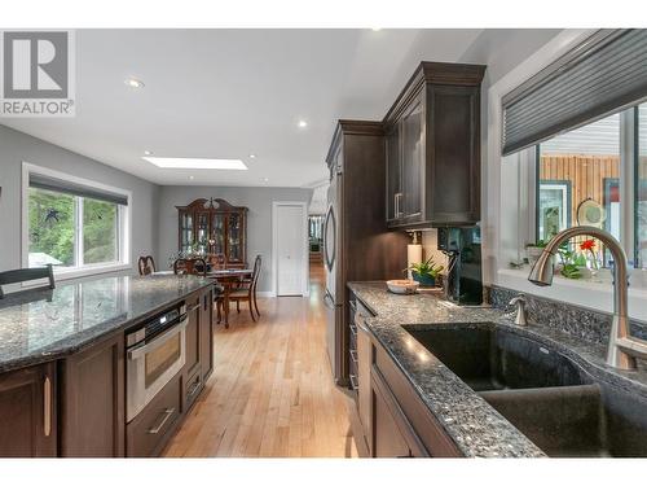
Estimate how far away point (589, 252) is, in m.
1.38
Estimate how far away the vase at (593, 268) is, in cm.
137.3
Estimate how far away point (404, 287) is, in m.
2.15
